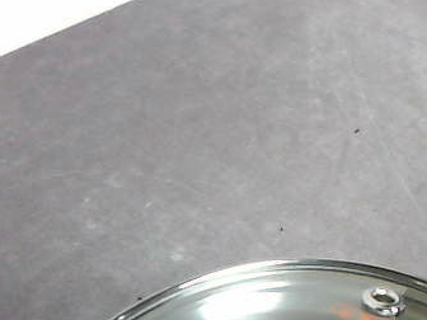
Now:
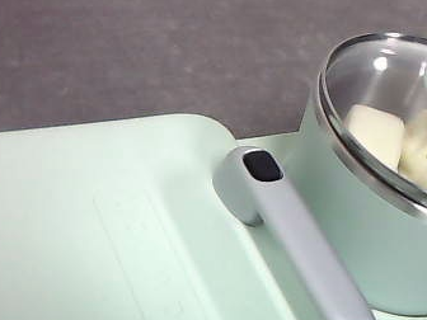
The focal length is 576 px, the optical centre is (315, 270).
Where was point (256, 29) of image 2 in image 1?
[13, 222]
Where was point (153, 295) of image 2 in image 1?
out of view
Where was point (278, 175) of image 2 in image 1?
out of view
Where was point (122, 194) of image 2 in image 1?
out of view
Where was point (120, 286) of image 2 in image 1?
out of view
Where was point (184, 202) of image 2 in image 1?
out of view
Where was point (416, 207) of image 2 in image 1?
out of view
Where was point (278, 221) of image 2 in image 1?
out of view
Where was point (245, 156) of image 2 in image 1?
out of view
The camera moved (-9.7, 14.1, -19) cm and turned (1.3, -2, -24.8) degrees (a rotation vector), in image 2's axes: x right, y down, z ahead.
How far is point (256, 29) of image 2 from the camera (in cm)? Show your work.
Match in image 1: (13, 222)
Lens distortion: small
Corrected for the turn = (13, 222) rotated by (-1.3, 2, 24.8) degrees = (83, 120)
Disparity in x = 83 − 256 = -173 px
Pixels from centre = 83 − 315 = -232 px
Depth = (focal length × move right − pixels from centre × move ahead) / disparity = (576 × (-9.7) − (-232) × (-19)) / (-173) = (-5587.2 − 4408) / (-173) = -9995.2 / (-173) = 57.8 cm
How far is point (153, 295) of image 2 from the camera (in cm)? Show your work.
Match in image 1: out of view, so can't triangulate
Depth by eye ≈ 27.2 cm
